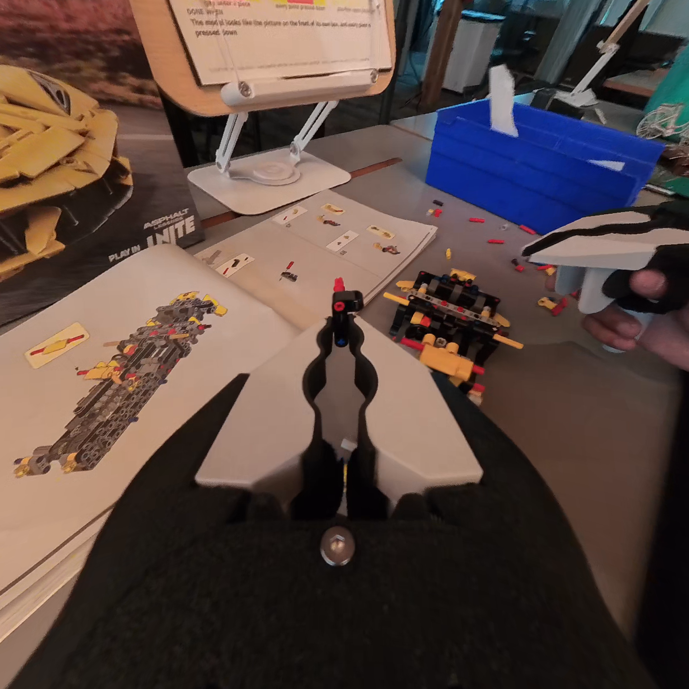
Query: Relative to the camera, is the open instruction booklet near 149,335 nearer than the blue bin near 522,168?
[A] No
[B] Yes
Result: [B] Yes
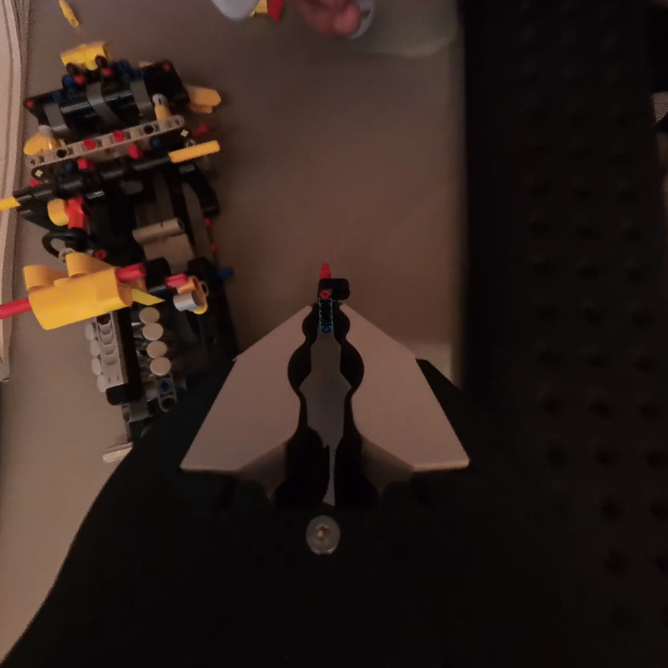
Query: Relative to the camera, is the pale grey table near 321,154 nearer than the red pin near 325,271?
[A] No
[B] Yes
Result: [A] No
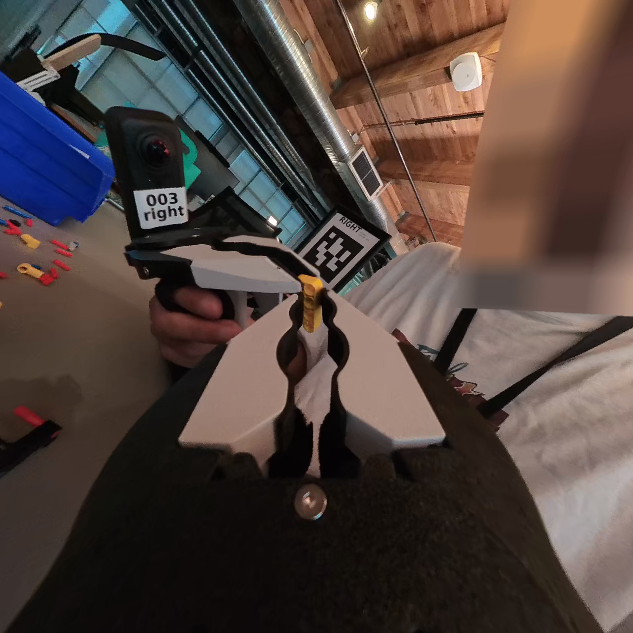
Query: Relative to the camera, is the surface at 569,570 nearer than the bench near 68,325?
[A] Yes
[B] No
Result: [A] Yes
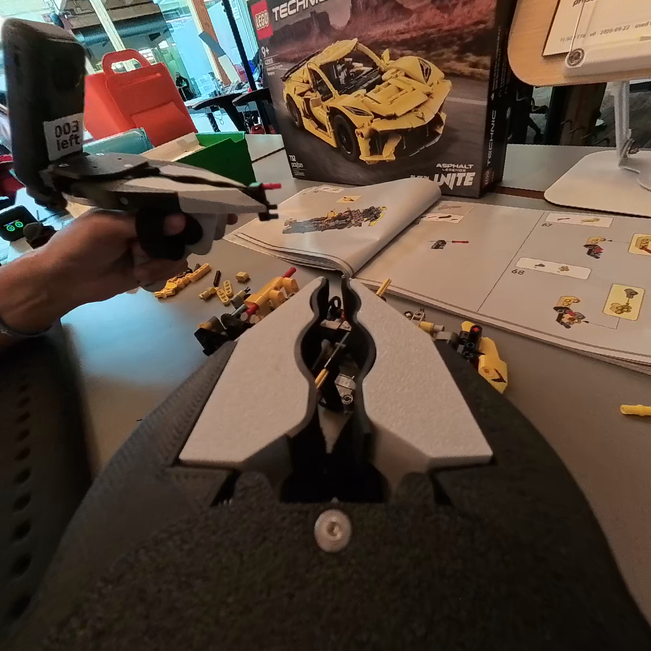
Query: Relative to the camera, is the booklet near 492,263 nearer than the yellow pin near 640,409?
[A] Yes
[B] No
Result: [B] No
